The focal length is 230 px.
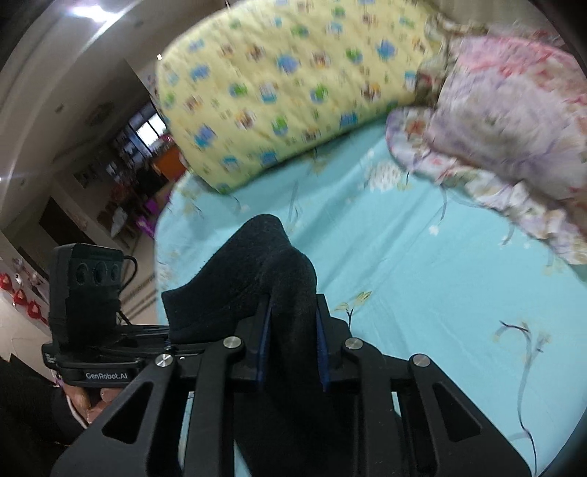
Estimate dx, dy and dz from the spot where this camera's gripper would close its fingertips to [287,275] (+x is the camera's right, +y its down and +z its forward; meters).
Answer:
(-0.004, -0.017, 0.005)

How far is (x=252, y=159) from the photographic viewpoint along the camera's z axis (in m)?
0.33

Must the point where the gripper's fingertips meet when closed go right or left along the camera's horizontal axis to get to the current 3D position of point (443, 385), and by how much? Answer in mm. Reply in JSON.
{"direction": "right", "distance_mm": 51}

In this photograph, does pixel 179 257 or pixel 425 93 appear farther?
pixel 179 257

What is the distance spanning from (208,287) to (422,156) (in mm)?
287

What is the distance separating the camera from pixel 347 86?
26.0 cm

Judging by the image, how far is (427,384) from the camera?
0.05 m

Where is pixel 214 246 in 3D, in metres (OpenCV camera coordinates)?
(-0.121, 0.007, 0.337)

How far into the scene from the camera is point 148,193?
10.249 feet

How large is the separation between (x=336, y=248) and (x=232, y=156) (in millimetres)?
208

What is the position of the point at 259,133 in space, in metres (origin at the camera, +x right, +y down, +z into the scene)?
(-0.047, -0.157, 0.300)

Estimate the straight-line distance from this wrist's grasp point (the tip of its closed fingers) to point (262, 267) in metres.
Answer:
0.03

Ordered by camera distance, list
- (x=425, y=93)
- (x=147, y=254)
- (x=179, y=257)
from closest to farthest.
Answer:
(x=425, y=93), (x=179, y=257), (x=147, y=254)

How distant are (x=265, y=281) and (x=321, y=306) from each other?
42 mm

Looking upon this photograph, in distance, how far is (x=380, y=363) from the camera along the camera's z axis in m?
0.07

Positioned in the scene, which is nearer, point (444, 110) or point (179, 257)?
point (444, 110)

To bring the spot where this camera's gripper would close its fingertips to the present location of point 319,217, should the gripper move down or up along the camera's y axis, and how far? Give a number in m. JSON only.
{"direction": "up", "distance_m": 0.066}

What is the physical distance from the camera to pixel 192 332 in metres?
0.14

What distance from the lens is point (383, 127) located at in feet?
0.99

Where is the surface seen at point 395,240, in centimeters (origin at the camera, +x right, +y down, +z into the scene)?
(10.6, -0.2, 21.5)

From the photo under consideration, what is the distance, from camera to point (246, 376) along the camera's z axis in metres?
0.07

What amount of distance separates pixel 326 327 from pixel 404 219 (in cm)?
17.7

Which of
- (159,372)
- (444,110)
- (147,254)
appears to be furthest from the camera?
(147,254)

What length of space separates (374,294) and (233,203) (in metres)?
0.27

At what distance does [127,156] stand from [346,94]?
4742mm

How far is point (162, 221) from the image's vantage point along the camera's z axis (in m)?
0.42

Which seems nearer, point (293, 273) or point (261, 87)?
point (293, 273)
